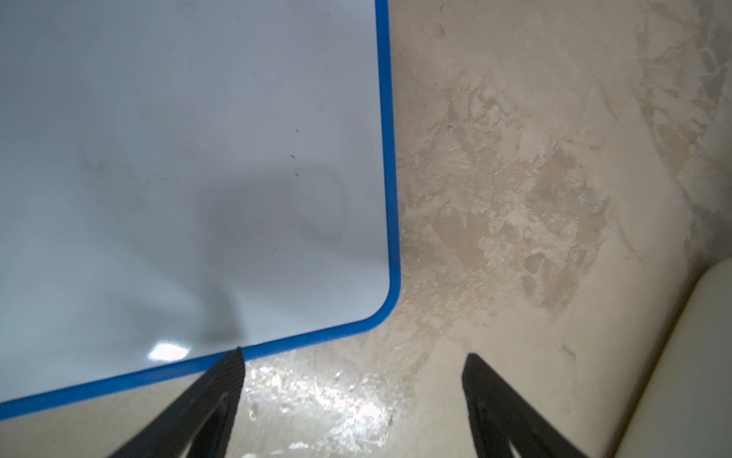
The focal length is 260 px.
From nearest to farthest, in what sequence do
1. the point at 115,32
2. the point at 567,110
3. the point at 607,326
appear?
the point at 115,32
the point at 567,110
the point at 607,326

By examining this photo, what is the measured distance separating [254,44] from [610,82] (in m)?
0.198

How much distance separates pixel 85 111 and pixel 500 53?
6.90 inches

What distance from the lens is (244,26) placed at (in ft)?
0.313

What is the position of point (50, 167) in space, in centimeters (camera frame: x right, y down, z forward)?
(-10.0, -1.7, 8.4)

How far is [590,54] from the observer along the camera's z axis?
0.146 m

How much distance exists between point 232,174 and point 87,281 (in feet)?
0.197

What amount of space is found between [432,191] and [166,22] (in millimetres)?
122

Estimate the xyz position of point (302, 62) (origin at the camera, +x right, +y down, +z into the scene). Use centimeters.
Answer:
(-2.1, -6.0, 10.3)

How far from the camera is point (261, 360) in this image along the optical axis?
0.365ft

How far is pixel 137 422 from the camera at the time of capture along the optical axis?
0.327ft

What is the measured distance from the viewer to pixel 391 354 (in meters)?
0.129

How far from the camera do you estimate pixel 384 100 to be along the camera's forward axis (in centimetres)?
11.4

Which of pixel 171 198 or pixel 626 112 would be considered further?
pixel 626 112

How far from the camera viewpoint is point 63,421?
0.304 feet

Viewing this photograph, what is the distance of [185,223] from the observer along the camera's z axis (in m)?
0.097

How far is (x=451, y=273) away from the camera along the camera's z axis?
0.135m

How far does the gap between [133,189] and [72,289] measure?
0.038 metres

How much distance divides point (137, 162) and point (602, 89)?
237mm

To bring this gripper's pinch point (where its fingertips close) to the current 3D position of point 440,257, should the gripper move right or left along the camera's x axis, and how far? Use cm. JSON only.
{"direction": "right", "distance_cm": 4.4}

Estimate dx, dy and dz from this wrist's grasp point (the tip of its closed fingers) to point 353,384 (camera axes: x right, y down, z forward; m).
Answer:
(0.000, 0.023, 0.030)

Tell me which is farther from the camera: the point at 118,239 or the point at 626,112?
the point at 626,112

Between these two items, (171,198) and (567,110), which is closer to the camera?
(171,198)

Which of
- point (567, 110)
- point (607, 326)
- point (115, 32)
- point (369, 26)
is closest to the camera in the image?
point (115, 32)

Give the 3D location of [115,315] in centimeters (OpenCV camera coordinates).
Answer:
(-8.7, 3.2, 9.3)

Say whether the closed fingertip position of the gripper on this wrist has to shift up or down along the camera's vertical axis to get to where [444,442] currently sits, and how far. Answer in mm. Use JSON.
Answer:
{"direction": "down", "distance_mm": 67}

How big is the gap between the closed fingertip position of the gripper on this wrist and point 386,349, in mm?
37
